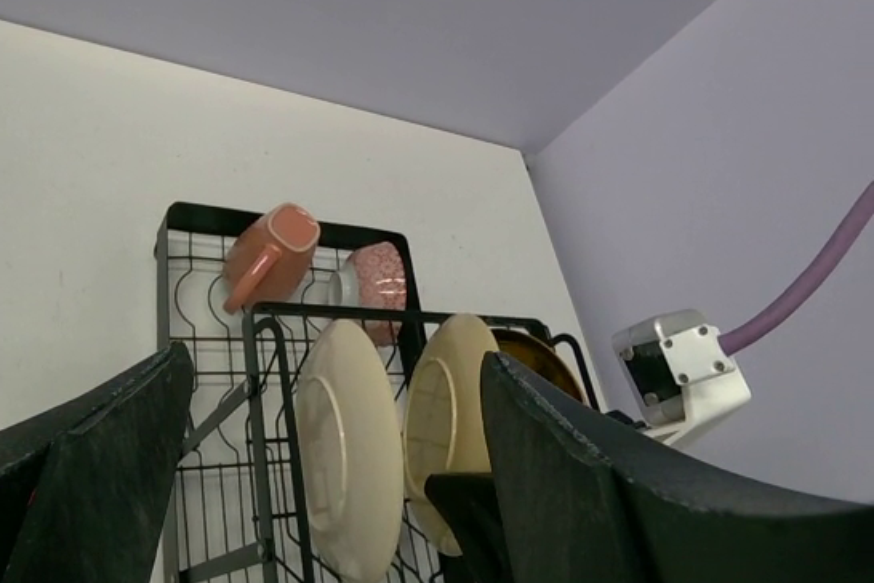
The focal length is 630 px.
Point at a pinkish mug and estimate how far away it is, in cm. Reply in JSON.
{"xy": [268, 263], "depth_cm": 59.0}
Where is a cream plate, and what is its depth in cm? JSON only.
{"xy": [346, 410], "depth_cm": 32.3}
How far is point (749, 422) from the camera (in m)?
0.794
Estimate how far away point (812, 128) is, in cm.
75.5
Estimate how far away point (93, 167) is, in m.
0.672
